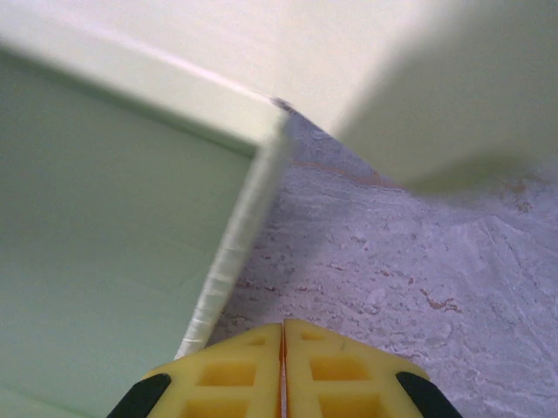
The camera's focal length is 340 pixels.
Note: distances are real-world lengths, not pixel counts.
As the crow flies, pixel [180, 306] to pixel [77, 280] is 0.036 meters.
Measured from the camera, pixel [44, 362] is 0.113 meters away.
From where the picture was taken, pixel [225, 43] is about 0.113 meters away.
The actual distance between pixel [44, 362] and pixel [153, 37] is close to 0.115 meters.
